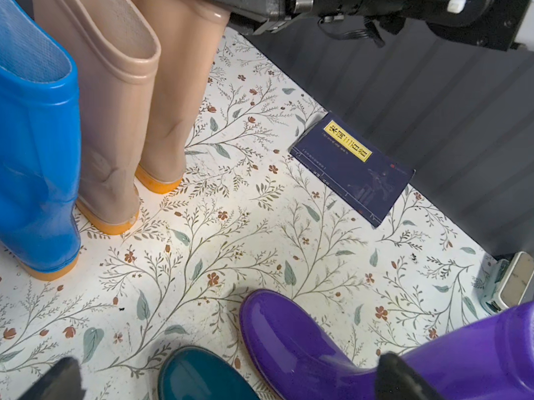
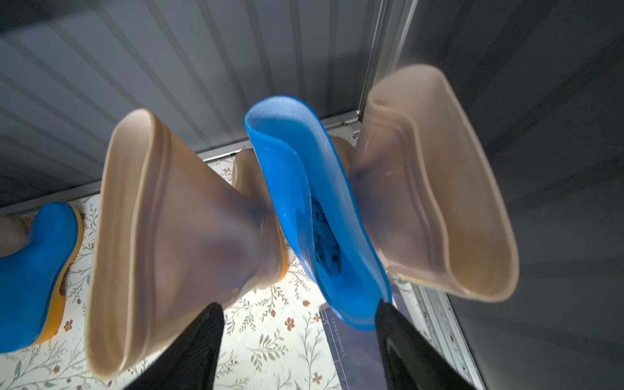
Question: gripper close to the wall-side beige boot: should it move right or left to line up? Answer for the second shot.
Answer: right

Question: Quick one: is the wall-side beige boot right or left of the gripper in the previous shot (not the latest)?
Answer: left

